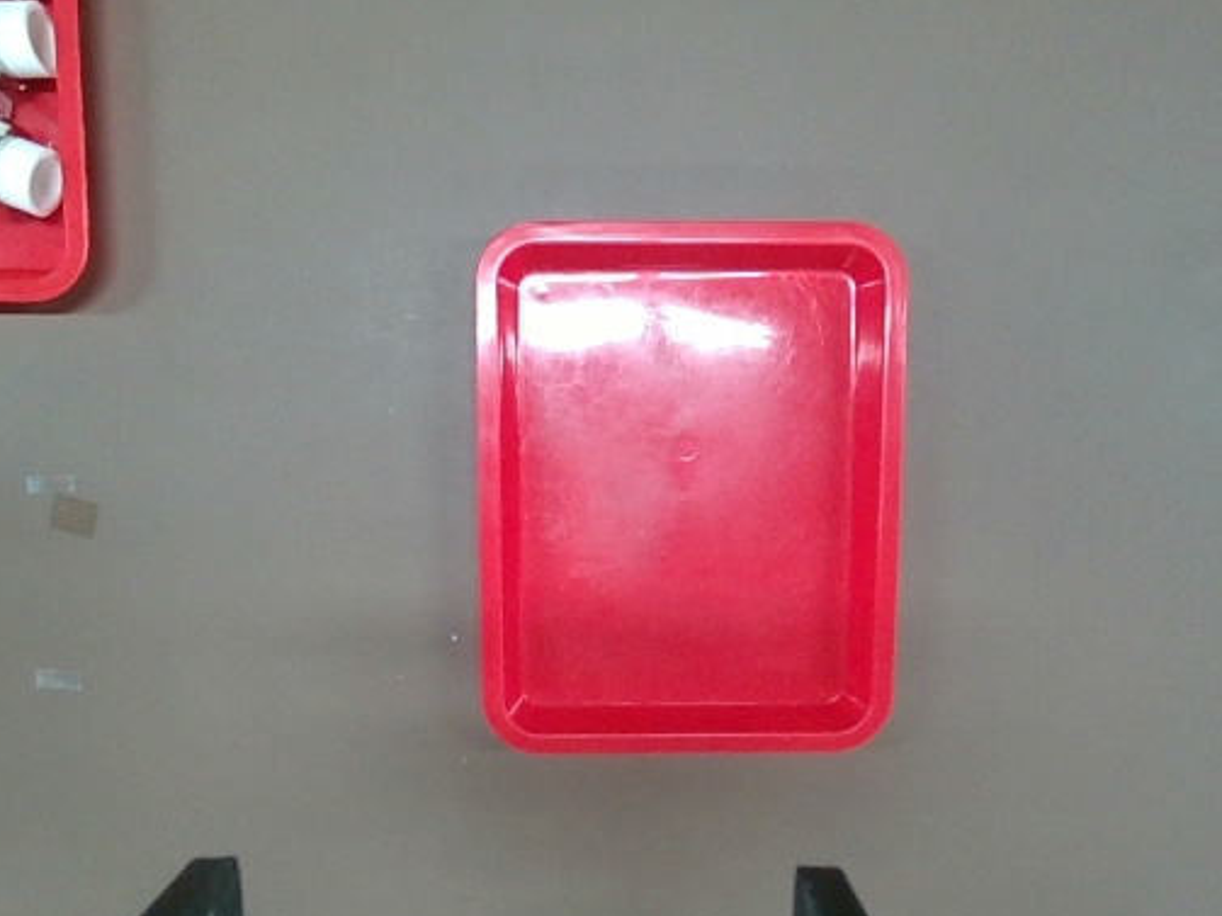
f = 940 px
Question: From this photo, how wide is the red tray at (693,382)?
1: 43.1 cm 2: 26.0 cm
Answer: 2

